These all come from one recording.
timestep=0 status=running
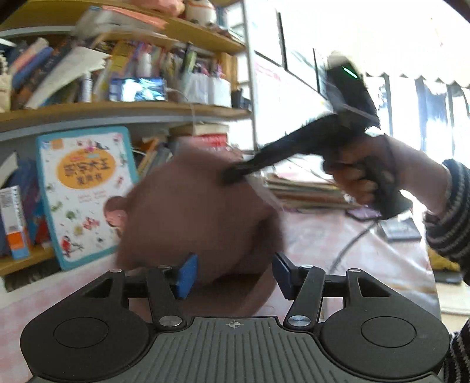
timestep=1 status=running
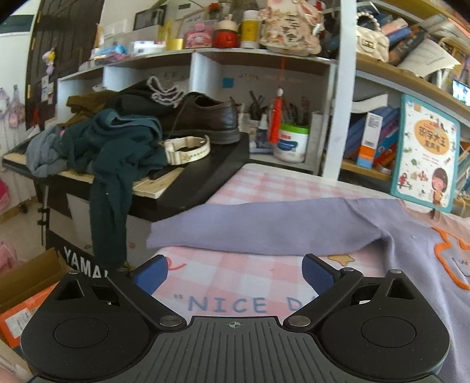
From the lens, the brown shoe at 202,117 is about 43 centimeters away.
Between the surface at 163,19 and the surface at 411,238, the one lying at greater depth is the surface at 163,19.
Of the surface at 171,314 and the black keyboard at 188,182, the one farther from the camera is the black keyboard at 188,182.
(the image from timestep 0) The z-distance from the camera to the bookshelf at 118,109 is 43 centimeters.
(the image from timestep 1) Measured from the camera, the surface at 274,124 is 52 centimeters away.
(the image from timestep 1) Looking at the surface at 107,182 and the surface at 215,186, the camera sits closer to the surface at 107,182.
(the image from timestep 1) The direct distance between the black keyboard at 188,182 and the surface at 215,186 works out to 5 centimeters.
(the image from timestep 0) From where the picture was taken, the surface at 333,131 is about 17 centimeters away.
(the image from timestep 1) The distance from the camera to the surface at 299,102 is 69 centimeters.
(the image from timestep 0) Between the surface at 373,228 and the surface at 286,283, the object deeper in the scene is the surface at 373,228.
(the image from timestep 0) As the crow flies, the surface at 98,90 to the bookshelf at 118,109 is 9 centimeters.
